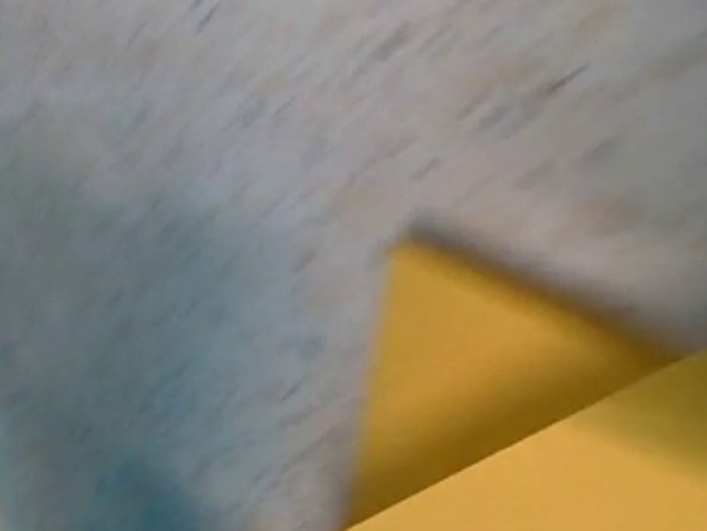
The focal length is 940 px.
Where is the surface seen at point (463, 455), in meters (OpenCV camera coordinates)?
(0.018, 0.031, 0.152)

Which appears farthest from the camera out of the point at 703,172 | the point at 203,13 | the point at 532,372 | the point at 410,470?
the point at 203,13

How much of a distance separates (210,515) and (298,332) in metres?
0.057

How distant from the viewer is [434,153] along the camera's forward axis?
148 millimetres

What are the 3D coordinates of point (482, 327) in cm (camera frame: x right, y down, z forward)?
(2.0, 1.0, 14.6)

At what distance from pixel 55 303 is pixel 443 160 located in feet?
0.446

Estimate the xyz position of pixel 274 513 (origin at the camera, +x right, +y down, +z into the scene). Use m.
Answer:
(-0.016, 0.051, 0.190)

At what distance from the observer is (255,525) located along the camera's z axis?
0.196 metres

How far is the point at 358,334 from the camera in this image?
166 mm

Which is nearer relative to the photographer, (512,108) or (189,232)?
(512,108)

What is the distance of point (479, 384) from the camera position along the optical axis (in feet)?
0.486

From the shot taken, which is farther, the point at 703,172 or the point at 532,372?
the point at 532,372

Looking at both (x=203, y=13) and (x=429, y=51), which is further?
(x=203, y=13)

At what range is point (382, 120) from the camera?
155mm

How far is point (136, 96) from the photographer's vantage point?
0.203 metres

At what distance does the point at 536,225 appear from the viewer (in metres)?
0.137

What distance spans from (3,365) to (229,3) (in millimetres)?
146

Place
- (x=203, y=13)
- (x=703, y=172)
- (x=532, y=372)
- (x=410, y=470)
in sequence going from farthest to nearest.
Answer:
1. (x=203, y=13)
2. (x=410, y=470)
3. (x=532, y=372)
4. (x=703, y=172)

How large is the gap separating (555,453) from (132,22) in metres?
0.128

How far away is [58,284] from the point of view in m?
0.241

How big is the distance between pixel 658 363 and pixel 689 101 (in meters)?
0.035

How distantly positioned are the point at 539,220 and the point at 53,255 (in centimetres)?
14.8

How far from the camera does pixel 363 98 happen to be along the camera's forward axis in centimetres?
15.6
